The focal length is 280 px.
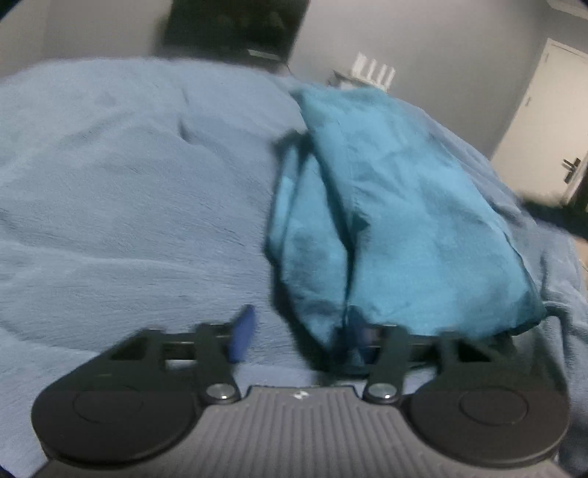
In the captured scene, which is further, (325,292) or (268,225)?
(268,225)

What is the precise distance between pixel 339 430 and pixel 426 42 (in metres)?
2.253

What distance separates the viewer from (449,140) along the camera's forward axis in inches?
27.20

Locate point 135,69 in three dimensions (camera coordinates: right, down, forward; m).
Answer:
(-0.446, -0.471, 0.510)

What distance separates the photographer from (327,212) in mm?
231

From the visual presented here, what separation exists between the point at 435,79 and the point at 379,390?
2.315 meters

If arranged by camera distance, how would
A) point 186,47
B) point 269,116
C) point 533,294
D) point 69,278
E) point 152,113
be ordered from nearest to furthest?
1. point 69,278
2. point 533,294
3. point 152,113
4. point 269,116
5. point 186,47

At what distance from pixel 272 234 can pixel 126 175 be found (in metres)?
0.165

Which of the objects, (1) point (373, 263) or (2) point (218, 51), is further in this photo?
(2) point (218, 51)

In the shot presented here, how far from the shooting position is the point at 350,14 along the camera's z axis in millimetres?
1272

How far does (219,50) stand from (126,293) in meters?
1.625

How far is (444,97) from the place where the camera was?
1766 millimetres

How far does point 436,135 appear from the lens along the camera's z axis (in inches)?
27.99

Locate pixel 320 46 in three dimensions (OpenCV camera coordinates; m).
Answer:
(0.111, -1.289, 1.412)

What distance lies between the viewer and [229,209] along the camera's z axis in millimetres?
251

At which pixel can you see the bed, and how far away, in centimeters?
(110, 191), 20.6 centimeters

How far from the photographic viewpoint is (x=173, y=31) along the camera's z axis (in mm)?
1052

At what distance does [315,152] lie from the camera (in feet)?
0.873
